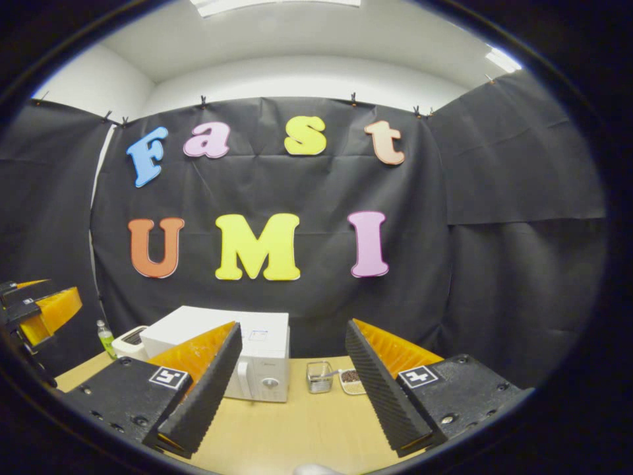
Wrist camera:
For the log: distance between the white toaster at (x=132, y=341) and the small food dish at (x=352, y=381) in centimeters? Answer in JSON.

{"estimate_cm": 75.0}

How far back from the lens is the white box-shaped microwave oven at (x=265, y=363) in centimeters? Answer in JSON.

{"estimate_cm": 41.2}

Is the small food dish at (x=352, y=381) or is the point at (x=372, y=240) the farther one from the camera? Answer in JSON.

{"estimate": "point at (x=372, y=240)"}

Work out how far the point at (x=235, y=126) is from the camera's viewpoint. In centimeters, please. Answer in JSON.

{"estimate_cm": 89.4}

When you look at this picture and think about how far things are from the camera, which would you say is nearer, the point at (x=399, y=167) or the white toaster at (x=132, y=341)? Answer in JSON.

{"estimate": "white toaster at (x=132, y=341)"}

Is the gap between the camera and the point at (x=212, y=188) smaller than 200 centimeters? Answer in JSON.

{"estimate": true}

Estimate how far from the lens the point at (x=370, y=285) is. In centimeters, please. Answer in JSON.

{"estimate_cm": 93.3}

